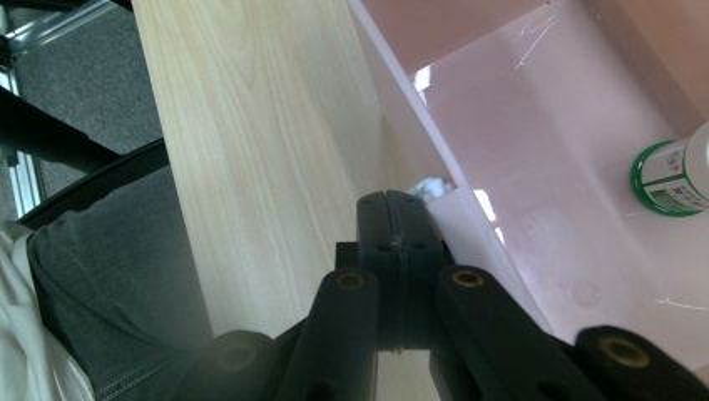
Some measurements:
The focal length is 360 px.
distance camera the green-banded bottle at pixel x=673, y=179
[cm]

Measured from the camera, the green-banded bottle at pixel x=673, y=179 is 16.8 cm away.

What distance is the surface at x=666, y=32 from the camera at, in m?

Relative to the camera, the surface at x=666, y=32 sits at a depth of 0.199 m.

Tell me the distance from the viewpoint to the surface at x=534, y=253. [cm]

Along the camera's viewing axis, the surface at x=534, y=253 is 19.6 cm out.

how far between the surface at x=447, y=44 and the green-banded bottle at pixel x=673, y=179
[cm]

The segment joining the surface at x=447, y=44 and the green-banded bottle at pixel x=673, y=179 has a length of 13.4 cm.

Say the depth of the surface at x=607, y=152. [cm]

Looking through the camera, the surface at x=607, y=152 is about 19.6 cm away.

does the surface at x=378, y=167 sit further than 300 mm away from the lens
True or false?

False.

